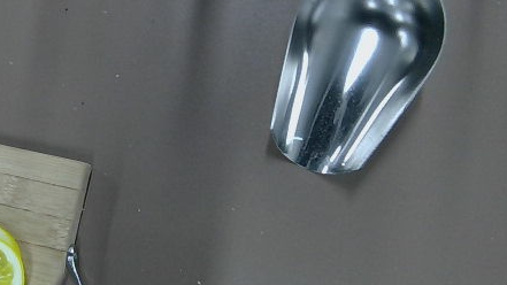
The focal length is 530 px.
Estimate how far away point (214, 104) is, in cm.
39.9
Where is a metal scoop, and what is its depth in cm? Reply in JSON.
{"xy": [363, 49], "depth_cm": 36.6}
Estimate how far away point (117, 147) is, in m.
0.40
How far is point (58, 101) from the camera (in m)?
0.41
